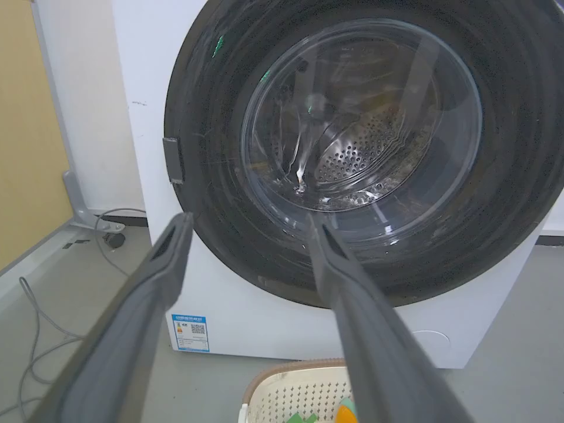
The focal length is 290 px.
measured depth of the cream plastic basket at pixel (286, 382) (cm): 46.7
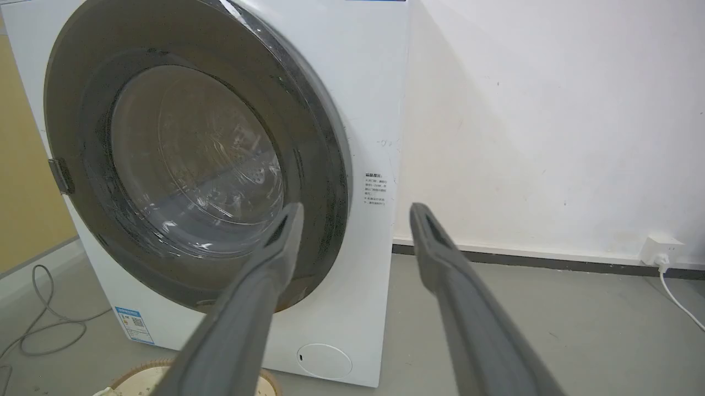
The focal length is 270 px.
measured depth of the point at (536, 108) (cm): 75.6
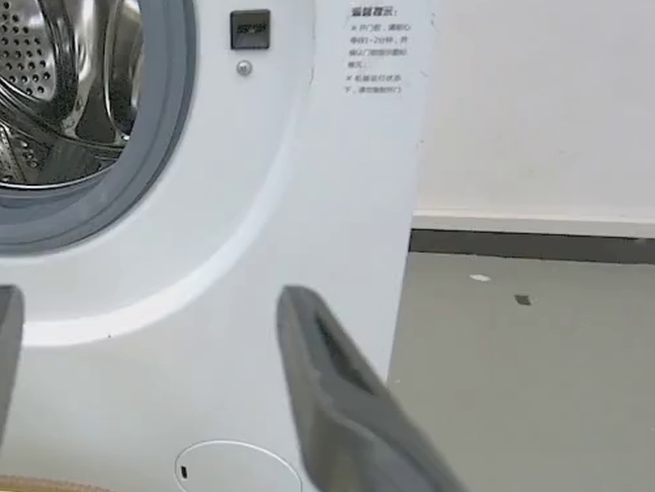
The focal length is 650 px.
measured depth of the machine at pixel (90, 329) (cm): 48.4
